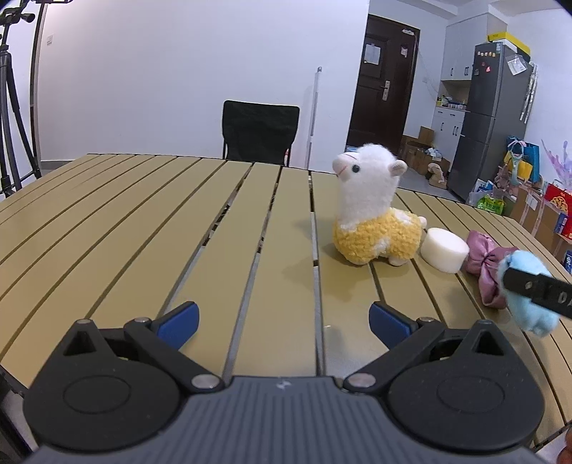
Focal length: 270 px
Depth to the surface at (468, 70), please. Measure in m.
2.28
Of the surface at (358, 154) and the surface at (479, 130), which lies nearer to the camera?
surface at (358, 154)
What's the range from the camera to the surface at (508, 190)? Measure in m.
1.81
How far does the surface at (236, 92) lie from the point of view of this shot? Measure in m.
1.49
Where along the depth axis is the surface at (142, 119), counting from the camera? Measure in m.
1.58
